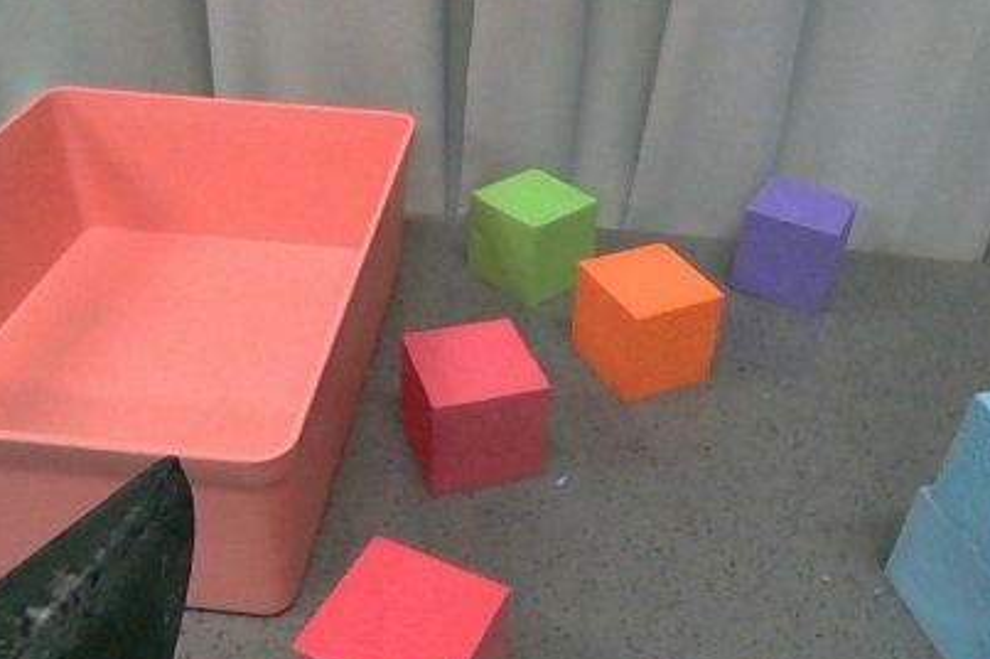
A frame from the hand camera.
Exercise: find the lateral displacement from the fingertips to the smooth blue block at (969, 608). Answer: Right: 18.4 centimetres
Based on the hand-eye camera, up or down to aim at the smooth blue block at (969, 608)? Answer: Down
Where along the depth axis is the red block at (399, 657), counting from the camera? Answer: Approximately 34.0 centimetres
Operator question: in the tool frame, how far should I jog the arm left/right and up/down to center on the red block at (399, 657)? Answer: Left: 4.5 centimetres / down: 20.5 centimetres
